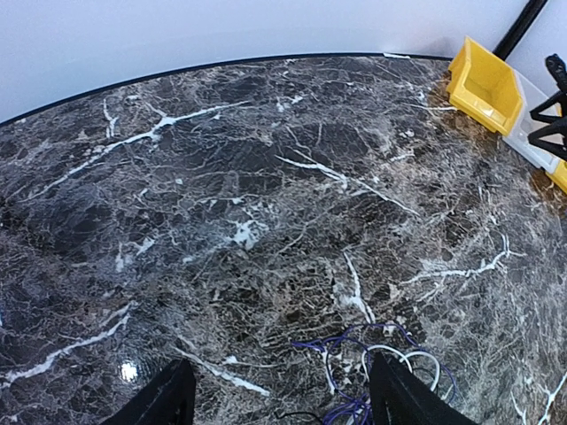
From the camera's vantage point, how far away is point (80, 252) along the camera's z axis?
240mm

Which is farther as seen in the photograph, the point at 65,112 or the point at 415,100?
the point at 415,100

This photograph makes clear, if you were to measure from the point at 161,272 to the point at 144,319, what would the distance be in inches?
1.72

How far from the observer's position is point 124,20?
0.288m

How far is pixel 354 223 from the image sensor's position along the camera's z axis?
297mm

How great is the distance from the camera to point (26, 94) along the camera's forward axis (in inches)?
11.73

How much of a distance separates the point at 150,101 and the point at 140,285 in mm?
221

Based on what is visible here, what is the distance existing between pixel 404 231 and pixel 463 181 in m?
0.140

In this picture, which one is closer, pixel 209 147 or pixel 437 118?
pixel 209 147

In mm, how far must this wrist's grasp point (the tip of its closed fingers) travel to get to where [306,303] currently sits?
165

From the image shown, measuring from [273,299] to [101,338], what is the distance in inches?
6.02

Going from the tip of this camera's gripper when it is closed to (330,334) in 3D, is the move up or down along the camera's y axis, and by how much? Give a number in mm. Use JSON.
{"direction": "down", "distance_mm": 49}

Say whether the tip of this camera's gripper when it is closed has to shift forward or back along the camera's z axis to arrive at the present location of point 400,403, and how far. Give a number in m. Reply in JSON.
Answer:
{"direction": "back", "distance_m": 0.030}

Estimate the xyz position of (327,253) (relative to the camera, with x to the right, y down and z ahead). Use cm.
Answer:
(4.8, 3.7, 27.8)

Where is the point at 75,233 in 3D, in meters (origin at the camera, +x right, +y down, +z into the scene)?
(-0.191, 0.019, 0.247)

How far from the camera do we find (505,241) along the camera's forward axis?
0.321m

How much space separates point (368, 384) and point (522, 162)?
463mm

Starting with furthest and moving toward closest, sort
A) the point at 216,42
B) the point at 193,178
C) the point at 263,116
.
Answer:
the point at 216,42, the point at 263,116, the point at 193,178

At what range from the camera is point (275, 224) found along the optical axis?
0.930 feet

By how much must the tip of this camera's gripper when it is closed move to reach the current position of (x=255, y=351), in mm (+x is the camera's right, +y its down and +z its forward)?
(-19, 58, 137)

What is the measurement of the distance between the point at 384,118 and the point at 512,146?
277 mm

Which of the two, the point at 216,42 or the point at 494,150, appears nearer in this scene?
the point at 216,42

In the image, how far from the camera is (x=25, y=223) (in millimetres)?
240

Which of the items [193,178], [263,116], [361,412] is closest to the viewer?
[361,412]

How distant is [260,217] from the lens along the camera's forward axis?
284 mm

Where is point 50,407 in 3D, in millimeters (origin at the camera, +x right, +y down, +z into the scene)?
(-193, 166, 173)

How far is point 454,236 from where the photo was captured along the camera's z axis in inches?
12.21
